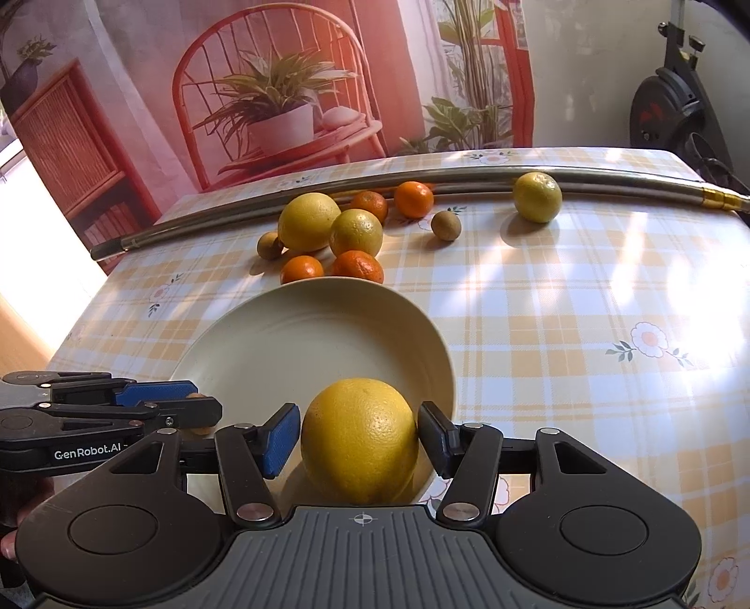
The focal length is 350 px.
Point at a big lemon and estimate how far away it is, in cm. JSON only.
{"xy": [360, 445], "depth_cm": 11.5}
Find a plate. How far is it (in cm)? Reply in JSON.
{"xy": [305, 335], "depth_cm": 24.9}
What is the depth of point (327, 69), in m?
0.570
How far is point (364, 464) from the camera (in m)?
0.111
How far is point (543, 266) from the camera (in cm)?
24.3
